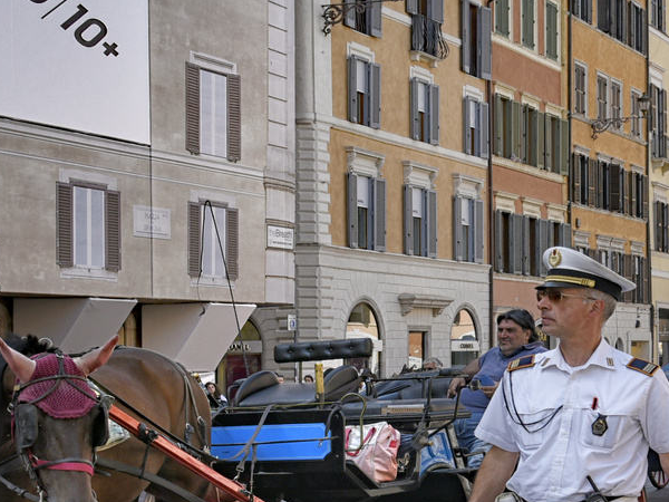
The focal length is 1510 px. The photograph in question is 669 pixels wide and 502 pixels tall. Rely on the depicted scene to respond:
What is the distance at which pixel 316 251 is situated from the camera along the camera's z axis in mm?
30266

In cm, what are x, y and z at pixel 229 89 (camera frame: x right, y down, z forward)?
(-194, -302, 2890)

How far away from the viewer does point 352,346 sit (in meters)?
9.47

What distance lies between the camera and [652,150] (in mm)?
46363

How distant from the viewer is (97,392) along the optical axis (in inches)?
253

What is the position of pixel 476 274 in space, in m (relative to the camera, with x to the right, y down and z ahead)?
(3.41, 0.57, 36.02)

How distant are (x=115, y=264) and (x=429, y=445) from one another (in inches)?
722

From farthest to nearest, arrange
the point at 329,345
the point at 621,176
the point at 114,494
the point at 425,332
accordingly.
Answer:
the point at 621,176 > the point at 425,332 > the point at 329,345 > the point at 114,494

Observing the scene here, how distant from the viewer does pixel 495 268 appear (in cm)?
3721

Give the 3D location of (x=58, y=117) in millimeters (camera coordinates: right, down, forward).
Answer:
(-4431, -2154, 25399)

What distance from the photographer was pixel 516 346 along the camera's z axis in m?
9.73

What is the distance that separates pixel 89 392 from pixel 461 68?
1192 inches

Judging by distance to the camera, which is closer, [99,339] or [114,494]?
[114,494]

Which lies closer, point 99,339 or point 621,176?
point 99,339

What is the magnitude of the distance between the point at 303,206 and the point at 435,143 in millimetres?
5334

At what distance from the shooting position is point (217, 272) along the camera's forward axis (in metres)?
28.0

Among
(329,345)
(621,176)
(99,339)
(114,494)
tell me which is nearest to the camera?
(114,494)

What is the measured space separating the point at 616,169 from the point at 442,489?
36644 millimetres

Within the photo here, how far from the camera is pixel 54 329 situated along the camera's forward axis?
26.1 metres

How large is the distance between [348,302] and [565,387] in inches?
1030

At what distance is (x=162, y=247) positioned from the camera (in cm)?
2734

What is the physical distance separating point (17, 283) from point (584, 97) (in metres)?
22.1

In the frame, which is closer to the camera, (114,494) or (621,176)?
(114,494)
